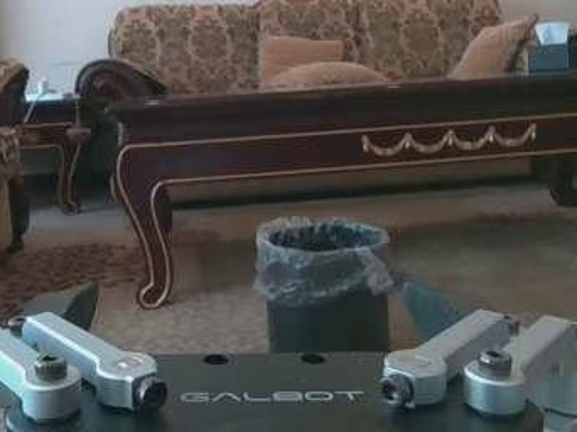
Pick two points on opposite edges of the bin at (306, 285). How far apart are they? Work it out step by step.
True size ≈ 23.7 cm
Edge pixels: (255, 285), (393, 285)
Apparent size = 393 − 255 = 138 px
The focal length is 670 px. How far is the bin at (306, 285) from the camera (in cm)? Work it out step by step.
Depth = focal length × true size / apparent size = 670 × 23.7 / 138 = 115.1 cm
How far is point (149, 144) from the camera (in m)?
1.623
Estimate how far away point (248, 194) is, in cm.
281.1
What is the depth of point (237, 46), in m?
3.461
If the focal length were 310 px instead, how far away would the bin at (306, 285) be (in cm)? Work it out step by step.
Depth = focal length × true size / apparent size = 310 × 23.7 / 138 = 53.2 cm
